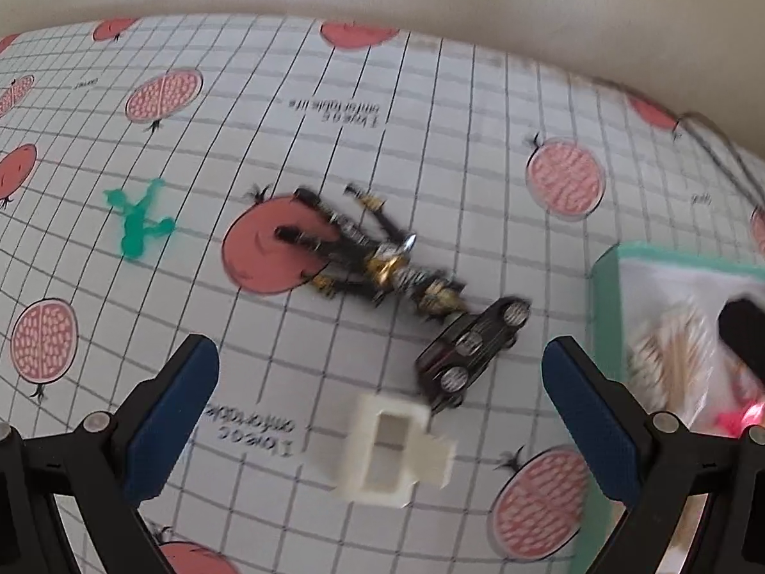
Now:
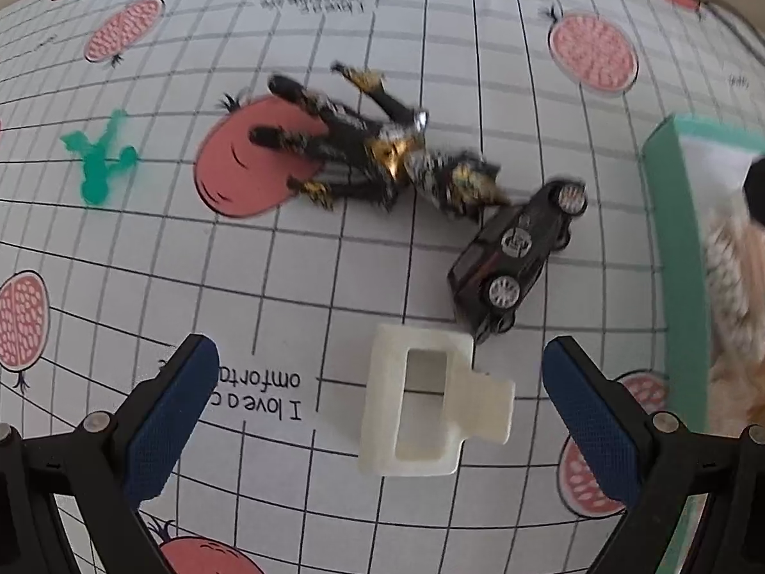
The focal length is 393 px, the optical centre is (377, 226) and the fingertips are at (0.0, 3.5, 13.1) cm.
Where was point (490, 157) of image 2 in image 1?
[459, 275]
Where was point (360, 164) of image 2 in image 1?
[358, 270]
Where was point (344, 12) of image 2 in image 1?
[358, 125]
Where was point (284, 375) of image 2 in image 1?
[281, 421]
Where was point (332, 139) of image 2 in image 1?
[339, 248]
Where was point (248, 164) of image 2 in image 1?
[268, 251]
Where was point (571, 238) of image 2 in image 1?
[517, 341]
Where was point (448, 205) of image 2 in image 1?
[421, 310]
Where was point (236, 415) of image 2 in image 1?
[238, 448]
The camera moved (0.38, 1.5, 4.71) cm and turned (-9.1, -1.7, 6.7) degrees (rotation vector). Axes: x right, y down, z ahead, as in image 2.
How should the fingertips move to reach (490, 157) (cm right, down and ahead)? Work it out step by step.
Match in image 1: (459, 275)
Lens distortion: too large to triangulate
Depth by eye ≈ 16.7 cm
Right of the camera ≈ 5.0 cm
Down from the camera ≈ -3.0 cm
From the fingertips = (right, down, depth) - fingertips = (5.0, -3.0, 16.7) - (0.0, 3.5, 13.1) = (5.0, -6.5, 3.6) cm
Between the fingers? no
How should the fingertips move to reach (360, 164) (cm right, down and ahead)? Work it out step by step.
Match in image 1: (358, 270)
Lens distortion: small
With the camera's turn undone = (358, 270) rotated by (9.1, 1.7, -6.7) degrees = (371, 209)
Shift in y = 209 - 164 = 45 px
Pixels from centre = 209 - 226 = -17 px
Depth = (focal length × move down - pixels from centre × move ahead) / shift = (393 × 1.5 - (-17) × 4.71) / 45 = (589.5 - (-80.07)) / 45 = 669.57 / 45 = 14.9 cm
Right of the camera = (x - centre x) × depth / focal length = (360 - 377) × 14.9 / 393 = -0.6 cm
Down from the camera = (y - centre y) × depth / focal length = (164 - 226) × 14.9 / 393 = -2.4 cm
From the fingertips = (right, down, depth) - fingertips = (-0.6, -2.4, 14.9) - (0.0, 3.5, 13.1) = (-0.6, -5.9, 1.8) cm
Between the fingers? no
